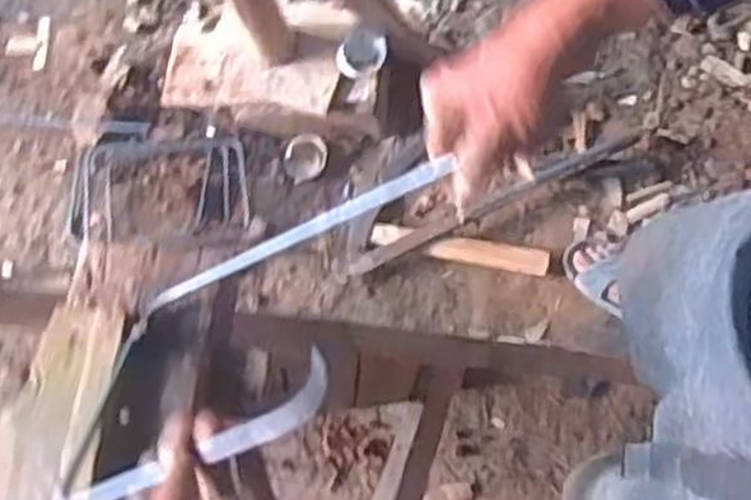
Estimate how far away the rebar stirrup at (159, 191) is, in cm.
151.1
